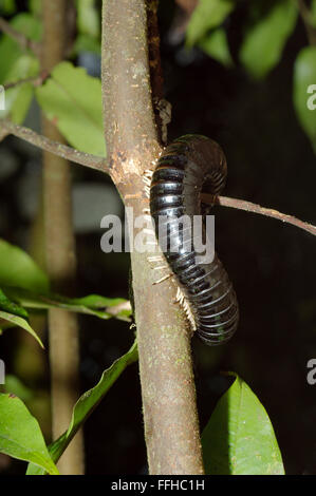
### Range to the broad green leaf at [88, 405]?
~418 millimeters.

